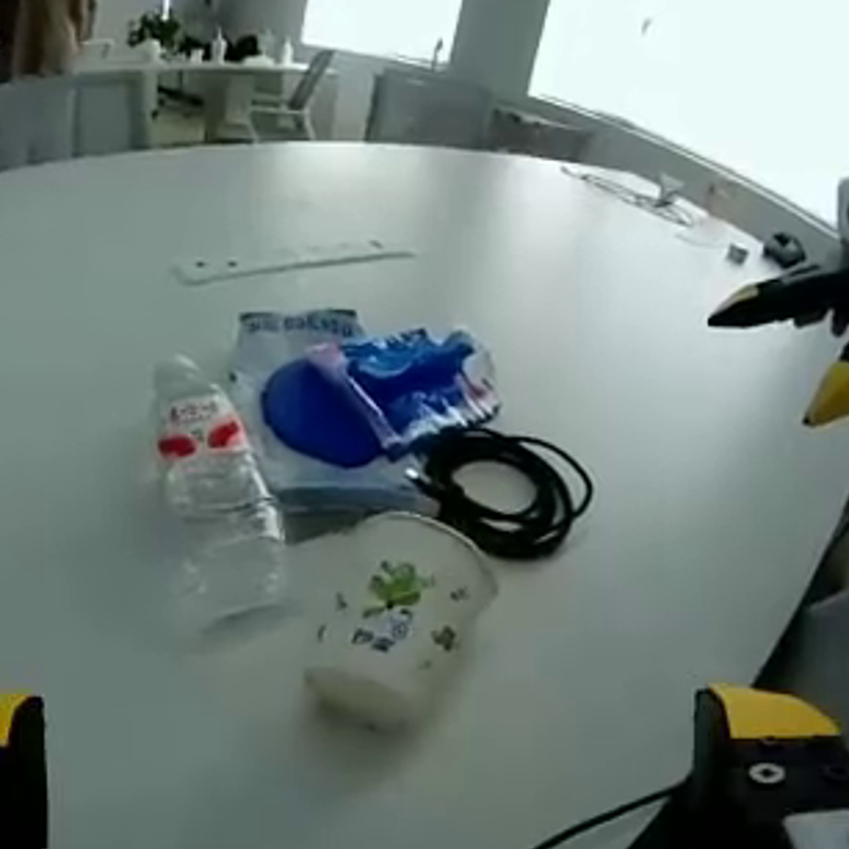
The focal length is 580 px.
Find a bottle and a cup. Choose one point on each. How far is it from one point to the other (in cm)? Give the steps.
Bottle: pixel (217, 490), depth ≈ 27.8 cm
Cup: pixel (413, 587), depth ≈ 24.2 cm
Difference in the image plane ≈ 10.1 cm
Depth difference = 27.8 − 24.2 = 3.6 cm
Distance = √(difference in the image plane² + depth difference²) = √(10.1² + 3.6²) = 10.7 cm
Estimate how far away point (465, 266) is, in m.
0.698
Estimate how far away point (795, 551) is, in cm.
38.8
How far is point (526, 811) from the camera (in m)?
0.221
